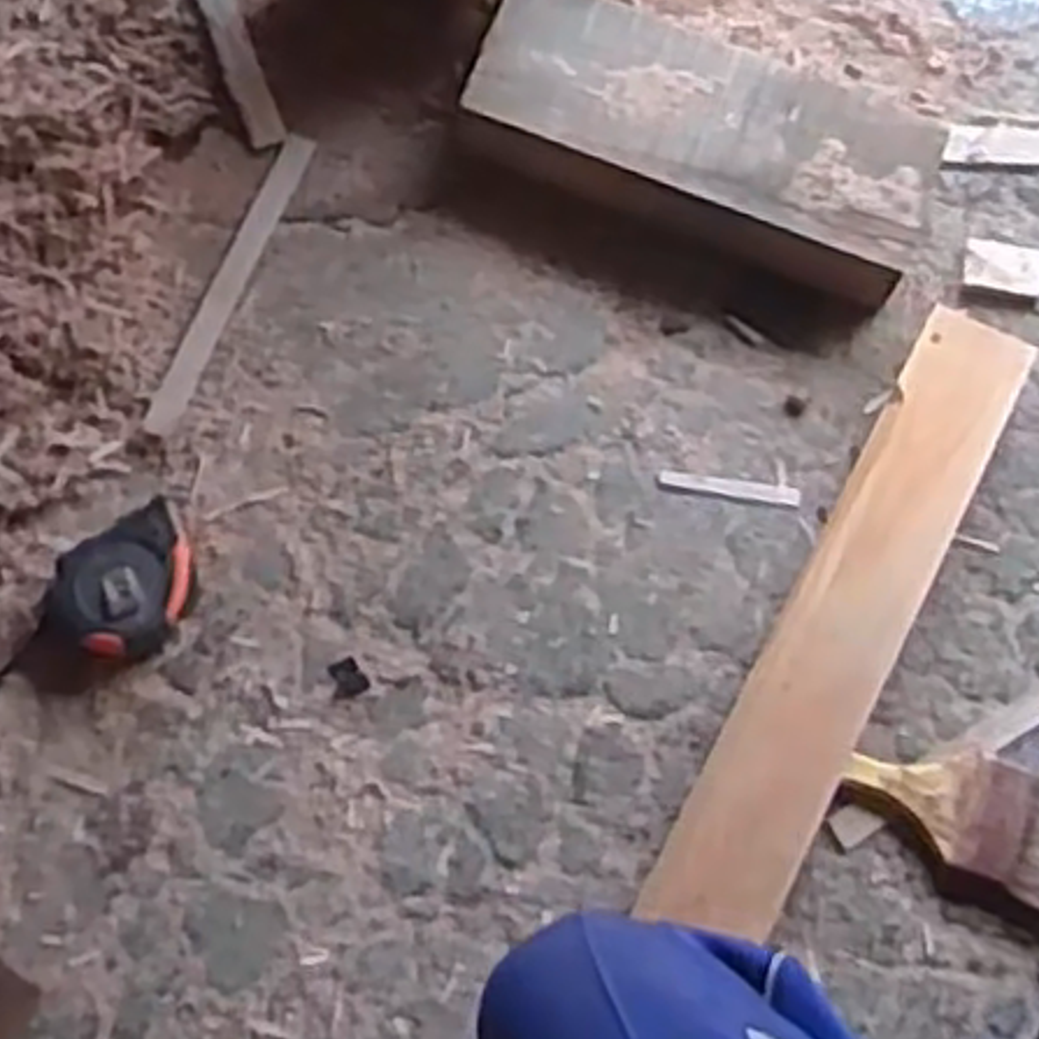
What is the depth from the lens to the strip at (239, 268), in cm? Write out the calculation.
Edge pixels: (302, 136), (151, 438)
Real size parallel to the image plane ≈ 21.9 cm
Apparent size = √((302 - 151)² + (438 - 136)²) = 338 px
Focal length ≈ 1510 px
Distance = focal length × real size / apparent size = 1510 × 21.9 / 338 = 97.8 cm
